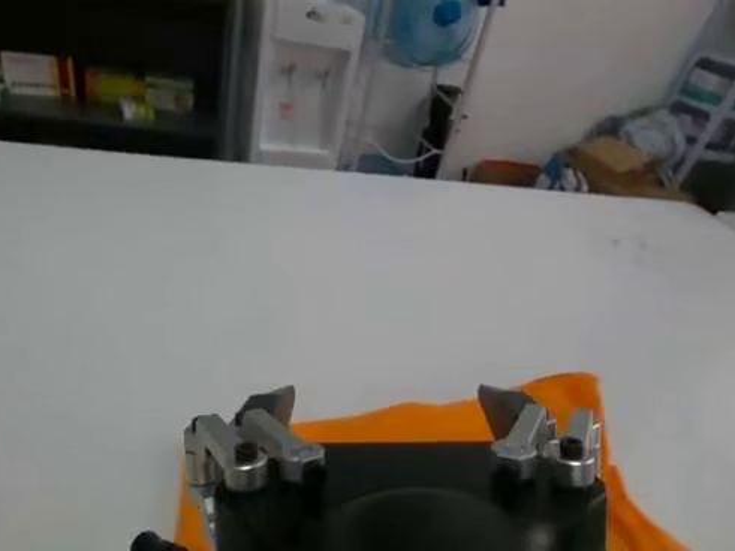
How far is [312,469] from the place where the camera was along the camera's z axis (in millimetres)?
155

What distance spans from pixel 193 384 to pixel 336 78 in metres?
1.347

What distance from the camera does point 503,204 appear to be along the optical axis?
0.694 metres

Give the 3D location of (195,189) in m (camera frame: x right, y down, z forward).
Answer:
(-0.186, -0.092, 0.530)

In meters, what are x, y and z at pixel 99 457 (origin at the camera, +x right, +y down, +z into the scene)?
(-0.147, 0.099, 0.267)

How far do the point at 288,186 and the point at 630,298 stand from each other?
0.416m

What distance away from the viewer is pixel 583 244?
25.37 inches

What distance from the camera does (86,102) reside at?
1.500 meters

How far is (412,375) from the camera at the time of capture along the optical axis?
1.227ft

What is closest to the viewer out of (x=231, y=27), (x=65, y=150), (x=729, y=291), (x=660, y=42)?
(x=65, y=150)

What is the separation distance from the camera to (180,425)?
0.962 ft

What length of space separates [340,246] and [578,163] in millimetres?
2123

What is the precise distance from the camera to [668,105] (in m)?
2.427

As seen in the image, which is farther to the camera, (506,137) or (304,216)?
(506,137)

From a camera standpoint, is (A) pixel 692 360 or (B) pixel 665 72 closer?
(A) pixel 692 360

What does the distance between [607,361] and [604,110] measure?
2272 mm

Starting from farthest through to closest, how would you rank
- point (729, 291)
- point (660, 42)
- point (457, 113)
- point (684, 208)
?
point (660, 42), point (457, 113), point (684, 208), point (729, 291)

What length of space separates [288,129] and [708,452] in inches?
55.58

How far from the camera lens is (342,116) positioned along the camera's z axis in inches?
61.89

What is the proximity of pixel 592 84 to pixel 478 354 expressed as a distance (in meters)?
2.248

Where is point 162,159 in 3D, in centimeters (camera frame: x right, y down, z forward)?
(-23.7, -13.4, 56.8)

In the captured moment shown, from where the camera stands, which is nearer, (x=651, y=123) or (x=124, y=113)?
(x=124, y=113)

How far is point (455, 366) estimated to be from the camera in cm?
39.3
